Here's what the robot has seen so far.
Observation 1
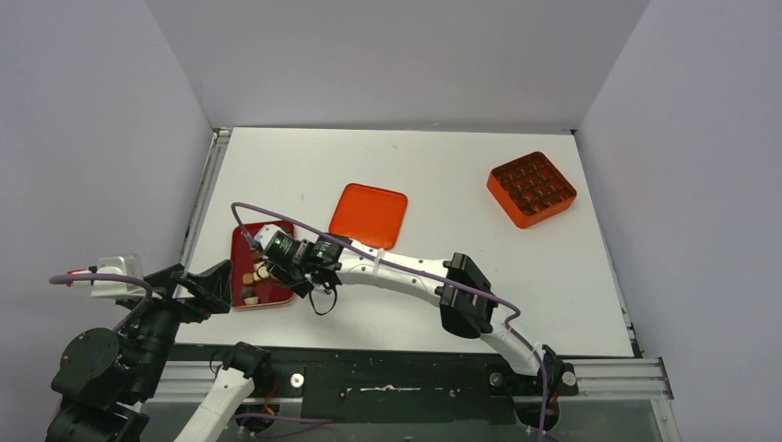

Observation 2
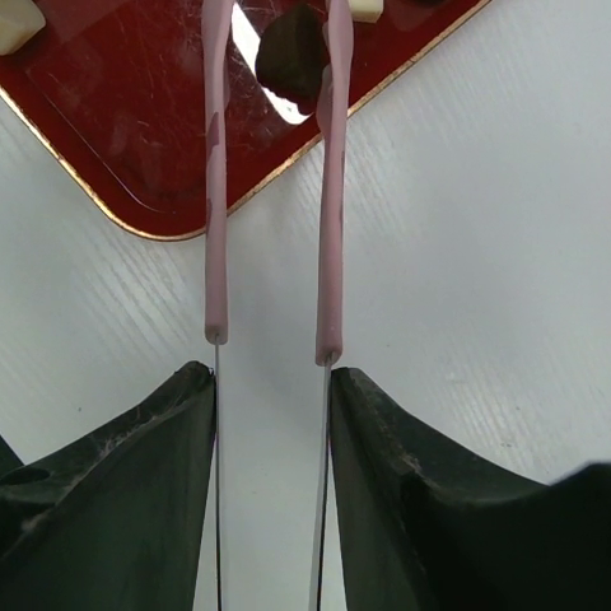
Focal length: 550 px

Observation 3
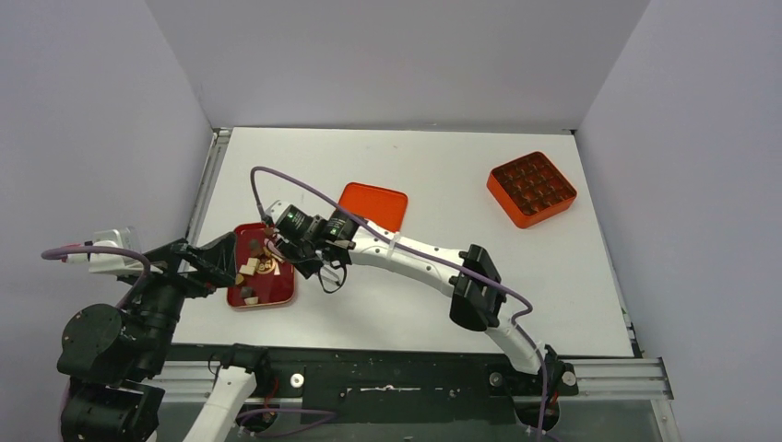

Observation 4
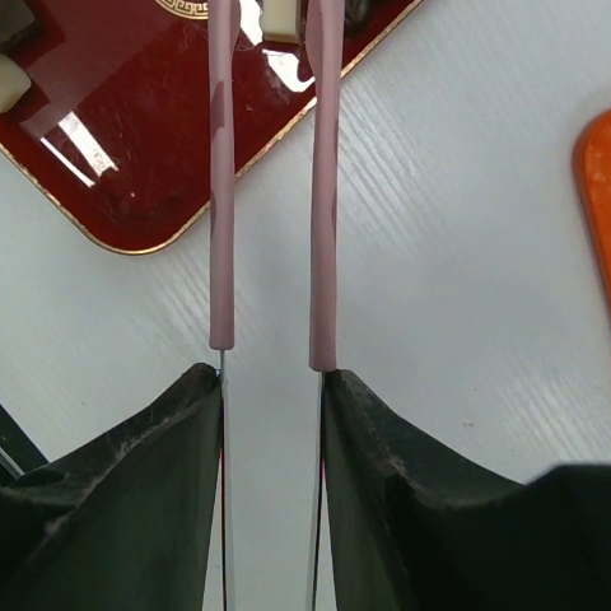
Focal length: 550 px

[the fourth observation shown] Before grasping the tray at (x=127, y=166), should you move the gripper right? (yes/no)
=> No
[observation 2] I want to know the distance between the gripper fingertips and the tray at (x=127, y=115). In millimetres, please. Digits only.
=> 122
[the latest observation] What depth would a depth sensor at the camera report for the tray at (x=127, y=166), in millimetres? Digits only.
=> 253
